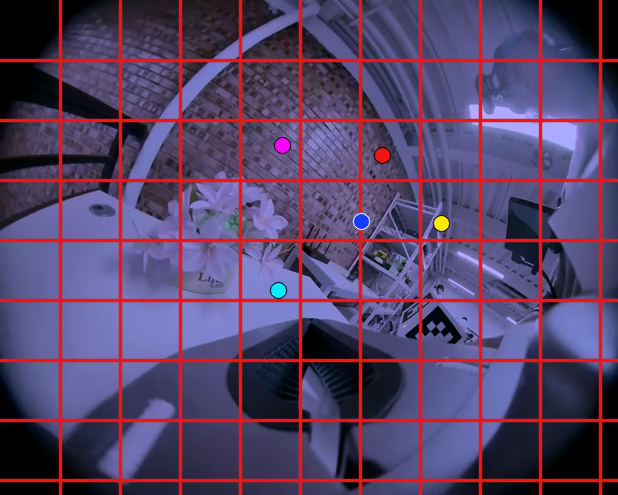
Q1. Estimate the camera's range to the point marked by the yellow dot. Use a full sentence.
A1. As far as I can tell, the point marked by the yellow dot is 2252 mm from the camera.

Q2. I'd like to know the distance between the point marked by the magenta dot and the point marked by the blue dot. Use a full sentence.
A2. The actual distance between the point marked by the magenta dot and the point marked by the blue dot is close to 1127 mm.

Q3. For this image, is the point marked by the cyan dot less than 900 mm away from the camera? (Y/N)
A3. Y

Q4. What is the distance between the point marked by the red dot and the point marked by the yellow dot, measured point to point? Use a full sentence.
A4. The straight-line distance between the point marked by the red dot and the point marked by the yellow dot is 2116 mm.

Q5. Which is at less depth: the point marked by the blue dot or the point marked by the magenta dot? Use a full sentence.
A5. Between the point marked by the blue dot and the point marked by the magenta dot, the one more in the foreground is the point marked by the magenta dot.

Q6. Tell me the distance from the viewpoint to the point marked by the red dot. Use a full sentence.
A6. The camera's distance to the point marked by the red dot comes out to 1327 mm.

